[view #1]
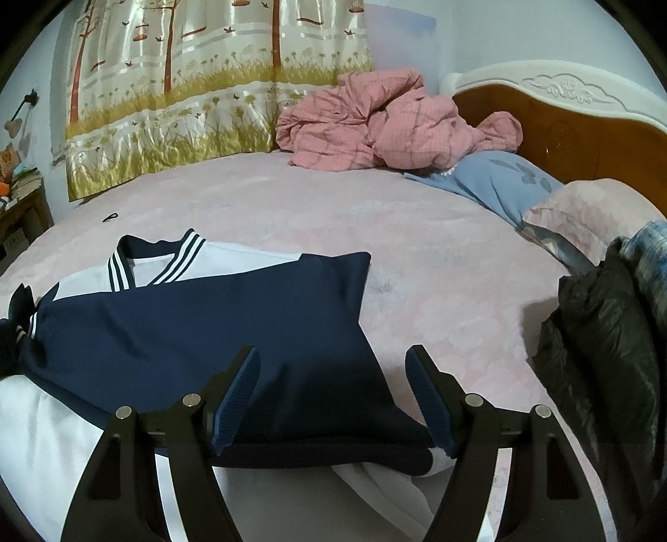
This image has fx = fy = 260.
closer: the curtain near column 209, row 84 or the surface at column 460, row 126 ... surface at column 460, row 126
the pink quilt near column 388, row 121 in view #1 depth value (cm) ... 61.7
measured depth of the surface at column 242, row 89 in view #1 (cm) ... 77.7
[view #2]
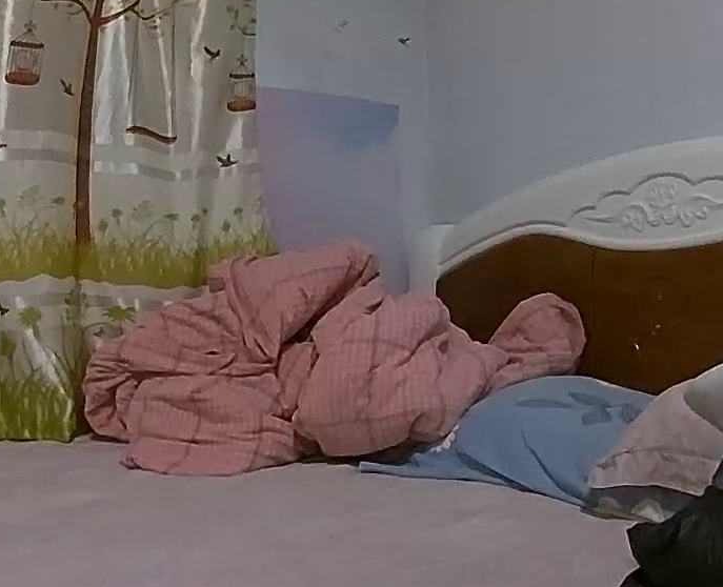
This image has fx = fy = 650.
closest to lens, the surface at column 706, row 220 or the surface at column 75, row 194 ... surface at column 706, row 220
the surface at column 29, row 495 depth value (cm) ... 76.4
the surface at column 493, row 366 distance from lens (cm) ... 102.4
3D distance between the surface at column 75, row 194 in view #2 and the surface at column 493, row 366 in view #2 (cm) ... 89.6
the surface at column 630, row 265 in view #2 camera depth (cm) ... 112.2
